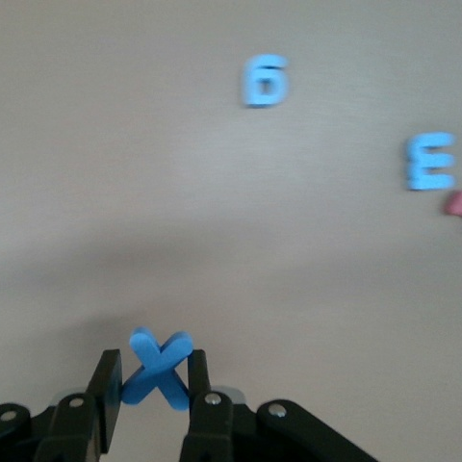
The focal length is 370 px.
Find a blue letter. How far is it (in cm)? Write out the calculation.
Pixel: (265, 81)
Opposite edges: (265, 55), (265, 106)
Size in the image = 106 − 55 = 51 px
True size ≈ 3.3 cm
Distance from the camera = focal length × true size ÷ size in the image = 370 × 3.3 ÷ 51 = 23.9 cm
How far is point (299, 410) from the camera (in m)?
0.11
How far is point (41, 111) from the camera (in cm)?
25.8
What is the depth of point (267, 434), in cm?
10.4
